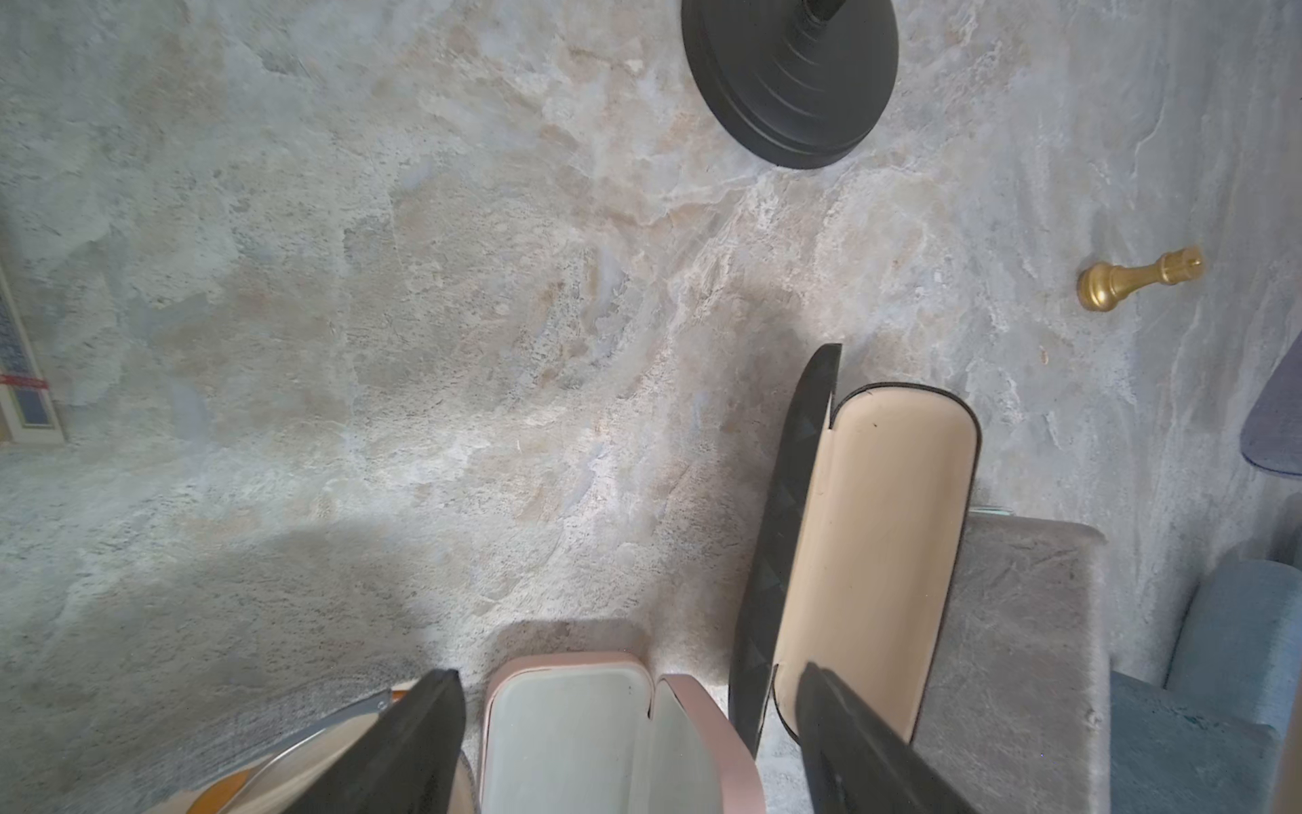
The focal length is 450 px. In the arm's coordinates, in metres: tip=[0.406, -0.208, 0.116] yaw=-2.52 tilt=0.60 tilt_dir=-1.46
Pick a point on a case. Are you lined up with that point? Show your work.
Case: pixel (599, 739)
Where the gripper would land, going straight down: (556, 569)
Offset right in the image ~ 0.019 m
Offset up in the image ~ -0.069 m
Image right, in the arm's axes = (cos(yaw), sin(yaw)) = (cos(-2.52), sin(-2.52)) = (-0.813, -0.582)
Image up, in the arm's axes = (-sin(yaw), cos(yaw)) = (0.582, -0.813)
Move = offset right * image right + offset up * image up = 0.019 * (-0.813, -0.582) + (-0.069) * (0.582, -0.813) = (-0.056, 0.045) m
Target = tip + move = (0.406, -0.208) + (-0.056, 0.045) = (0.350, -0.163) m
Distance to move = sqrt((-0.056)**2 + 0.045**2) = 0.072 m
Lined up (within 0.02 m)? 0.072 >= 0.02, so no
